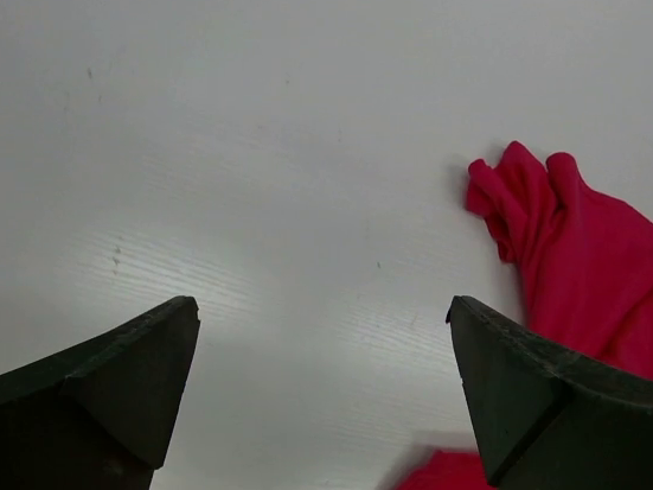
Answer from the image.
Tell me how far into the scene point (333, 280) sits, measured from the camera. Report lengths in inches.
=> About 13.2 inches from the camera.
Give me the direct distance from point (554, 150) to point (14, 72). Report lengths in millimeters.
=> It's about 416 millimeters.
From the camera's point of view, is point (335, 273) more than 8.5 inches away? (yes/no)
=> Yes.
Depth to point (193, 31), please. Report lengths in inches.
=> Roughly 13.6 inches from the viewpoint.
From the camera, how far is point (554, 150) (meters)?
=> Looks like 0.398 meters.
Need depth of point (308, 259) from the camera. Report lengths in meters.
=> Estimated at 0.334 meters.
